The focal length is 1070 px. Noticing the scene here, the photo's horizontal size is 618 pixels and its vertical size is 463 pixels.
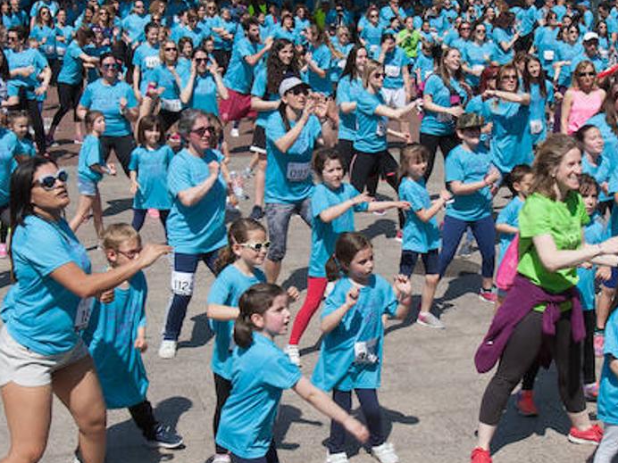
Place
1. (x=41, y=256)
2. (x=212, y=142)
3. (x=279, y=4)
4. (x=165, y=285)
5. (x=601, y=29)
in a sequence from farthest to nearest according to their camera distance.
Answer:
(x=279, y=4)
(x=601, y=29)
(x=165, y=285)
(x=212, y=142)
(x=41, y=256)

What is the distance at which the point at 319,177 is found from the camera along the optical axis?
730 cm

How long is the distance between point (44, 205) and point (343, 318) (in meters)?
1.69

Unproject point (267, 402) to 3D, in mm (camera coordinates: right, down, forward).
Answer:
(-187, 780, 4945)

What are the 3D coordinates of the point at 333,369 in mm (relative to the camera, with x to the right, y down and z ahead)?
(133, 736, 5749)

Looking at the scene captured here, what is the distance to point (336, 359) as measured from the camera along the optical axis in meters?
5.73

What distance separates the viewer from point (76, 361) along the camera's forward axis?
195 inches

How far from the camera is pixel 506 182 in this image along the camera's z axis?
9.47 meters

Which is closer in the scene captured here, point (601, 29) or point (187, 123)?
point (187, 123)

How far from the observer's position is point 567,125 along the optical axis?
1023 centimetres

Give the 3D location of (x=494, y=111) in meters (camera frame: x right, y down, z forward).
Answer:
(1.71, -1.10, 9.80)

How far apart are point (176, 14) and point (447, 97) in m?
10.8

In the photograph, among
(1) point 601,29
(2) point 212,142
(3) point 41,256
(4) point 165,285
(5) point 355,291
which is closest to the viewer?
(3) point 41,256

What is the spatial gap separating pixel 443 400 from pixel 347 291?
1.71m

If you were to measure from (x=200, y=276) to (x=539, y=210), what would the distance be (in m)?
4.50

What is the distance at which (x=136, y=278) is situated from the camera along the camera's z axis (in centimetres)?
580

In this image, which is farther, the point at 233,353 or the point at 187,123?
the point at 187,123

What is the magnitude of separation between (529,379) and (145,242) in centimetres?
498

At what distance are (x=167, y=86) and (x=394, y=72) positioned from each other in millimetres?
2553

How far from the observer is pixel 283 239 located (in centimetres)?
859

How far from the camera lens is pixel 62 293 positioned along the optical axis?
4755 mm

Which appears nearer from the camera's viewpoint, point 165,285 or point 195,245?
point 195,245

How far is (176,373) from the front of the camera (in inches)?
289
